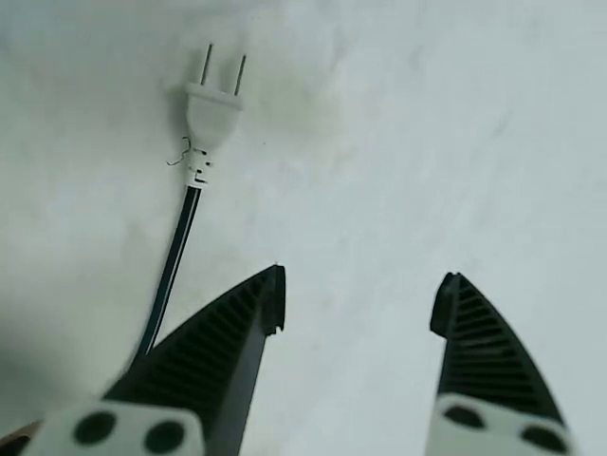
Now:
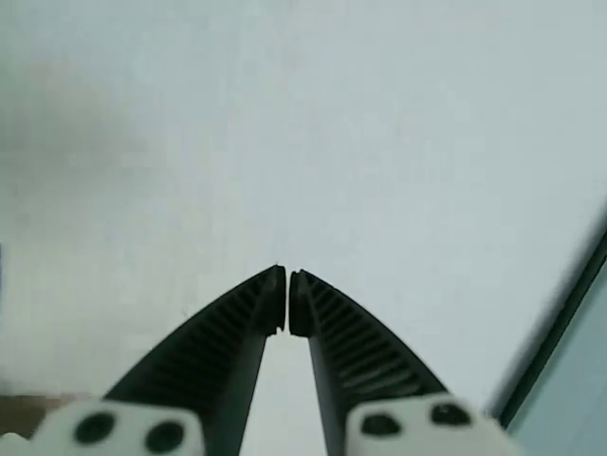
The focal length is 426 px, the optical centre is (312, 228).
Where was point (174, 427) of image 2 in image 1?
on the gripper
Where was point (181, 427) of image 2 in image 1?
on the gripper
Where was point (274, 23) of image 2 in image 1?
[492, 179]
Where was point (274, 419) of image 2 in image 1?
out of view
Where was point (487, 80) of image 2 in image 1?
out of view
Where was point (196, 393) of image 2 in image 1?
on the gripper
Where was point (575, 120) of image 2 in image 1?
out of view
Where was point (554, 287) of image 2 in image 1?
out of view
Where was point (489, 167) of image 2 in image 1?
out of view
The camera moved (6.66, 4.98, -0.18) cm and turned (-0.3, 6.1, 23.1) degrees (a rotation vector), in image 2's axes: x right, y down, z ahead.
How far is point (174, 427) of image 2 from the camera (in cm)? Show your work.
In image 1: it moves with the camera, so can't triangulate
Depth by eye ≈ 7.5 cm
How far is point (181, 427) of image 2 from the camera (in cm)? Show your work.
In image 1: it moves with the camera, so can't triangulate
Depth by eye ≈ 7.5 cm
